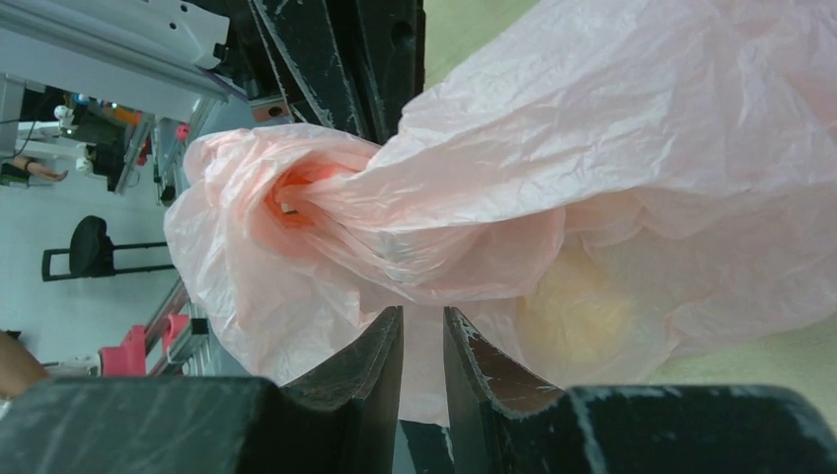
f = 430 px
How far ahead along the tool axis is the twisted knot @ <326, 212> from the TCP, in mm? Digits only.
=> 21
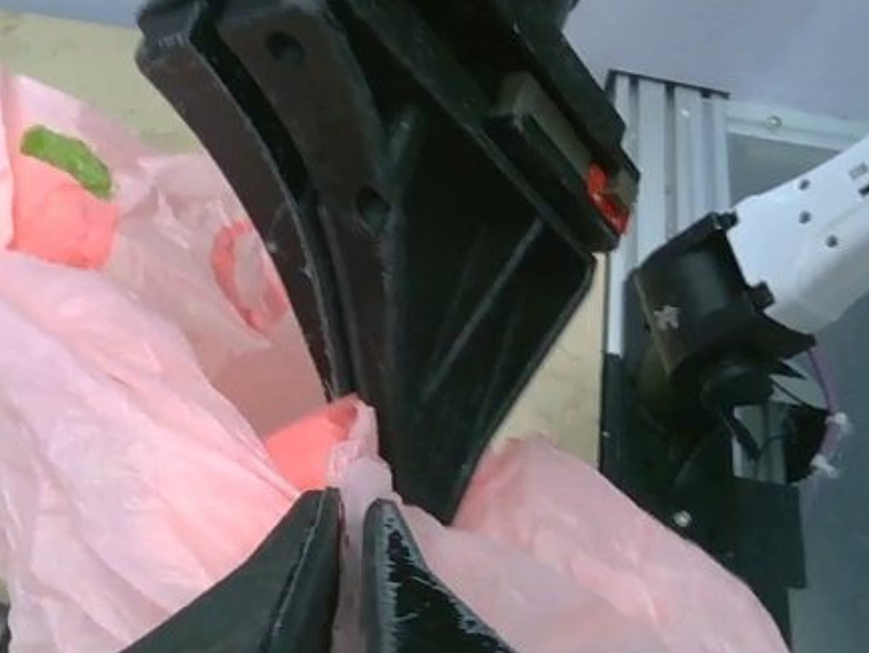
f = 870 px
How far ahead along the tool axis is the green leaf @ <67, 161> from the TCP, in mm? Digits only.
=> 143
